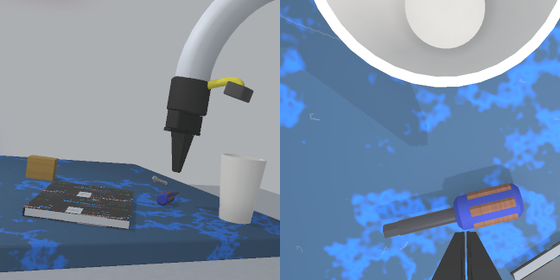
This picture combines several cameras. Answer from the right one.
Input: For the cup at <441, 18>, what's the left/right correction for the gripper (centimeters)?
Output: 1.4 centimeters to the left
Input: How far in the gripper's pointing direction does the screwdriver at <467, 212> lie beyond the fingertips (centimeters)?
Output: About 3.8 centimeters
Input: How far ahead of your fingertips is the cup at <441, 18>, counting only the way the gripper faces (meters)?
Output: About 0.054 meters
